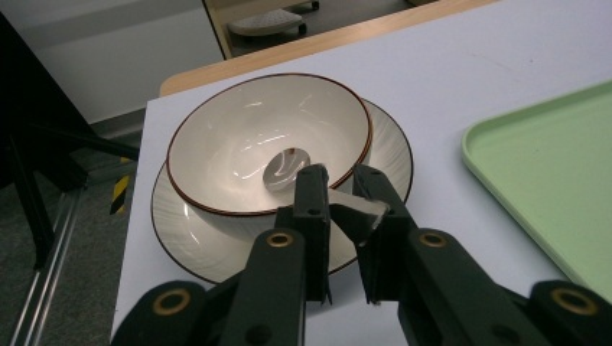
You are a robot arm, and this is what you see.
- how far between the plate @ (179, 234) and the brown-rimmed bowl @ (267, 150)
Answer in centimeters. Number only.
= 8
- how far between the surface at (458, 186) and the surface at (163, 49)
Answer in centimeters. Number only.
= 127
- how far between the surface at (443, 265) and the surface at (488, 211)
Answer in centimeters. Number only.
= 16
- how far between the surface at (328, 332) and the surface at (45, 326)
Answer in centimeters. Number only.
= 106
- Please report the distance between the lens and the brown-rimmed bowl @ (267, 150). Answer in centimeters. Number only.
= 22
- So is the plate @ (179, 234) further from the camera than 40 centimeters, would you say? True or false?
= false
